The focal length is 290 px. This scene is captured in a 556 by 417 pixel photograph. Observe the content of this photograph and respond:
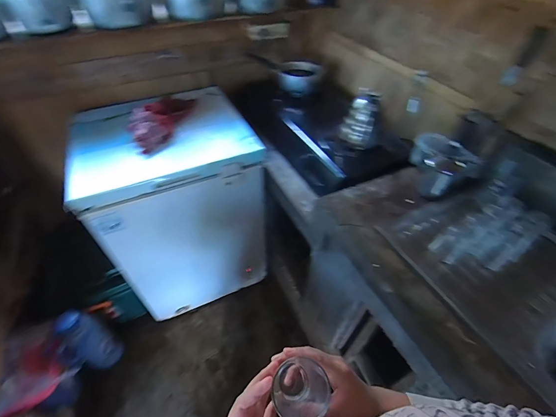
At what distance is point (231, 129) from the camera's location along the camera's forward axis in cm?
101.8

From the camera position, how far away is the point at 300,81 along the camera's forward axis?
117.5 cm

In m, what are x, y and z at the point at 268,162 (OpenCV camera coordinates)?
(-0.036, -0.168, 1.038)

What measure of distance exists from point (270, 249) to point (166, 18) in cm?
104.6

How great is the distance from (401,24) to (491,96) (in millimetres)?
443

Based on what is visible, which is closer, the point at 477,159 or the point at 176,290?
the point at 477,159

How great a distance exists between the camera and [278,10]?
3.903 feet

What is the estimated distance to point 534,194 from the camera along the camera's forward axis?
2.325 feet

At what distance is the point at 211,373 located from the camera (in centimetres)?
123.8

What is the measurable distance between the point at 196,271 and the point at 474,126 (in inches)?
45.92

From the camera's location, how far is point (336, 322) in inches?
39.56

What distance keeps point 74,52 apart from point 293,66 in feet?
2.74

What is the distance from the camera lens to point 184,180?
2.948 feet

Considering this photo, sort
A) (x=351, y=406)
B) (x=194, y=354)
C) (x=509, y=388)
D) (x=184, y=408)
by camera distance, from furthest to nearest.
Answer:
(x=194, y=354), (x=184, y=408), (x=509, y=388), (x=351, y=406)

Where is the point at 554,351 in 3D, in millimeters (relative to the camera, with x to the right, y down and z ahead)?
(633, 327, 661)

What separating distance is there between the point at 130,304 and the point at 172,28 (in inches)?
44.75

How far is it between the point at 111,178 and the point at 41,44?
56.4 cm

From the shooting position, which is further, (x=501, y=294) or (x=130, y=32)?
(x=130, y=32)

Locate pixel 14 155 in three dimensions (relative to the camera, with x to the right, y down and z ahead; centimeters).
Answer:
(-100.6, -20.2, 109.4)

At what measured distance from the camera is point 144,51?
3.591ft

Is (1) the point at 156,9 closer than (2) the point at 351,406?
No

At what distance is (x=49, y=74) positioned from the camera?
1.03 m

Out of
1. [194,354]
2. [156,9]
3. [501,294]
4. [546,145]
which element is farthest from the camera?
[194,354]
